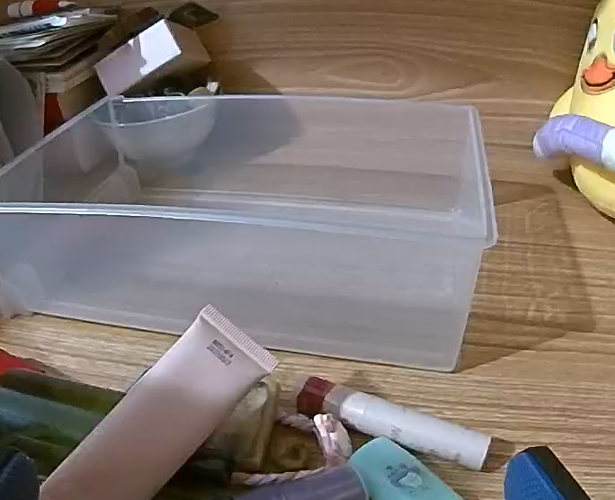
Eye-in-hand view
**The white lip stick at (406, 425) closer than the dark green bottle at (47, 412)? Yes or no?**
No

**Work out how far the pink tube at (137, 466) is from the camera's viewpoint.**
Roughly 16.6 centimetres

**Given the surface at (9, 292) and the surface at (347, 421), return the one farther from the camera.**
The surface at (9, 292)

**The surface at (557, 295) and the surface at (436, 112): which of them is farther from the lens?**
The surface at (436, 112)

